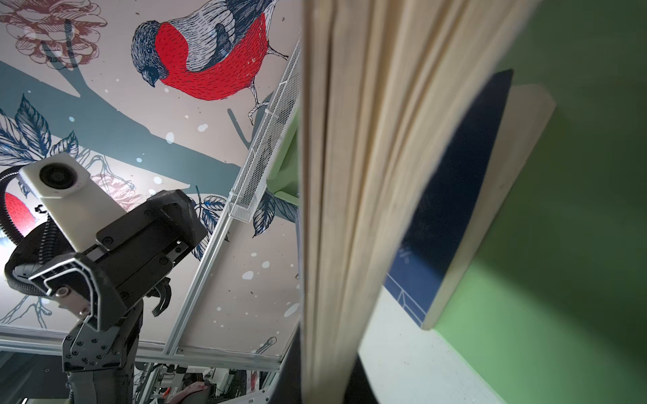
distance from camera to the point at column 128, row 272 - 21.8 centimetres
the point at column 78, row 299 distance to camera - 18.2 centimetres
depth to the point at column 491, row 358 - 10.2 centimetres
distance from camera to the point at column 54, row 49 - 44.1 centimetres
